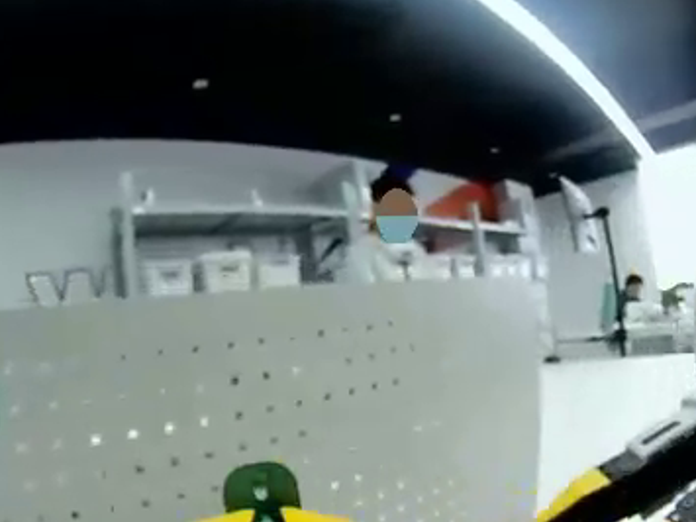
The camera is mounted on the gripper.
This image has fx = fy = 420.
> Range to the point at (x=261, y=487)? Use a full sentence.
Measured from the camera, the point at (x=261, y=487) is 11.4 centimeters away.
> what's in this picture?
a blurry indoor view of a pale panel full of small holes, with shelves and a couple of people behind it.
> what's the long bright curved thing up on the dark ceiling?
it's a strip light.
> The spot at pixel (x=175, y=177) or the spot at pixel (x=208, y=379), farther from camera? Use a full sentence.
Between the spot at pixel (x=175, y=177) and the spot at pixel (x=208, y=379), the one lying at greater depth is the spot at pixel (x=175, y=177).
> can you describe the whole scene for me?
a big light grey panel dotted with holes fills much of the view, with yellow and green parts poking in at the bottom. behind it are metal shelves holding white bins, and someone with dark hair is in front of them. the ceiling is dark with a bright curved strip of light, and another person is off to the right.
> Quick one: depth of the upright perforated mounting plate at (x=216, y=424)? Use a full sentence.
The photo places the upright perforated mounting plate at (x=216, y=424) at a depth of 26.3 centimeters.
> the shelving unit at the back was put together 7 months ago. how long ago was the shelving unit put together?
7 months ago
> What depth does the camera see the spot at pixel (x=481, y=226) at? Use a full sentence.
From the lens, the spot at pixel (x=481, y=226) is about 397.8 centimeters away.
